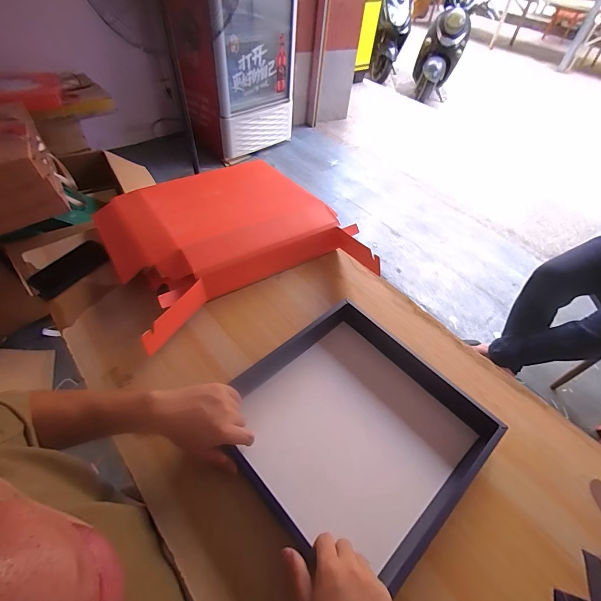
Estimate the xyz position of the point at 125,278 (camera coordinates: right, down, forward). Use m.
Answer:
(-0.366, -0.045, 0.695)

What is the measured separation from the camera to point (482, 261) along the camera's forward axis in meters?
2.202

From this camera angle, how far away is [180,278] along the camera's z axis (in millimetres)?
687

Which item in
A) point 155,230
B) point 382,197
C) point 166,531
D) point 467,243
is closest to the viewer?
point 166,531

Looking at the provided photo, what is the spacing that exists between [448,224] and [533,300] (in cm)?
115.2

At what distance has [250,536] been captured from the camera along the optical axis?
1.444 ft

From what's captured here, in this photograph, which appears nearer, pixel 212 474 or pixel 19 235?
pixel 212 474

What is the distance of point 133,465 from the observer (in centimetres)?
49.7

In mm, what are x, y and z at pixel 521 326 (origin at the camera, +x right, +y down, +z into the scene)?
(939, 112, 1413)

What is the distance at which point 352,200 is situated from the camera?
2.769 meters

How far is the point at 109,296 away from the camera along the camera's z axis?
0.696 m

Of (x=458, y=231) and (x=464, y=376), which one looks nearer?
(x=464, y=376)

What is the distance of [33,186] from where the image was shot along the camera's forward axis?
1.052m

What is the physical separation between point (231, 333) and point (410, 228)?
2.084 meters

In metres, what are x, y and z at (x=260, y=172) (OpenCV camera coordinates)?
(-0.121, -0.388, 1.009)

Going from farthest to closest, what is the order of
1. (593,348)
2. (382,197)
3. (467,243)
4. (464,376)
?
(382,197), (467,243), (593,348), (464,376)

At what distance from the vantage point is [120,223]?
2.697ft

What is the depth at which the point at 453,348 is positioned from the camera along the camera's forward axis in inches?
27.11

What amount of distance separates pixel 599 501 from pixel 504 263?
216.5 cm

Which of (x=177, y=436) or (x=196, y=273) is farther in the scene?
(x=196, y=273)

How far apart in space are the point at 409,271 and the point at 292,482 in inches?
71.15

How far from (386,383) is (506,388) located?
22.7 centimetres

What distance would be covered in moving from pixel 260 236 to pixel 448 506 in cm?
60.3
